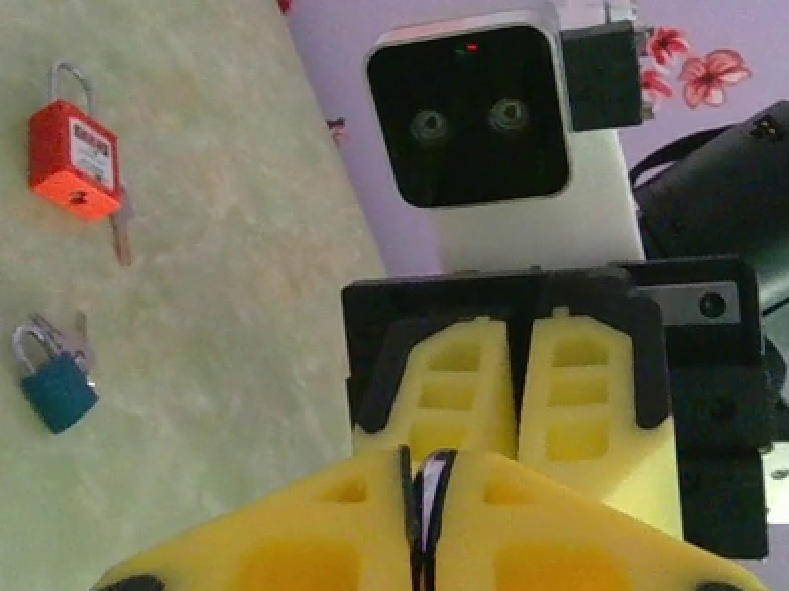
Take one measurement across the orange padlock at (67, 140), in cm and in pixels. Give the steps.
Actual size ≈ 4.1 cm
Edges: (31, 142), (116, 138)
Size in pixels = √((116 - 31)² + (142 - 138)²) = 85 px
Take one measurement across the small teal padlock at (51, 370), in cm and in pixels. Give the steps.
Actual size ≈ 4.3 cm
Edges: (21, 328), (83, 415)
Size in pixels = √((83 - 21)² + (415 - 328)²) = 107 px
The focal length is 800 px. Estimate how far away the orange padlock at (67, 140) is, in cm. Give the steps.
Depth = focal length · actual size / size in pixels = 800 · 4.1 / 85 = 38.6 cm
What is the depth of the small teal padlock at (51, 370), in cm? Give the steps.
Depth = focal length · actual size / size in pixels = 800 · 4.3 / 107 = 32.1 cm
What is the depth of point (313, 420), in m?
0.509
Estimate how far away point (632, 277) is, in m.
0.192
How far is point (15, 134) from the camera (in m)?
0.364
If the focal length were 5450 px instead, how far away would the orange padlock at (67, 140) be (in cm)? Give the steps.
Depth = focal length · actual size / size in pixels = 5450 · 4.1 / 85 = 262.9 cm
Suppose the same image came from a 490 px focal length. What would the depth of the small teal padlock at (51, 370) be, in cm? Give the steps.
Depth = focal length · actual size / size in pixels = 490 · 4.3 / 107 = 19.7 cm
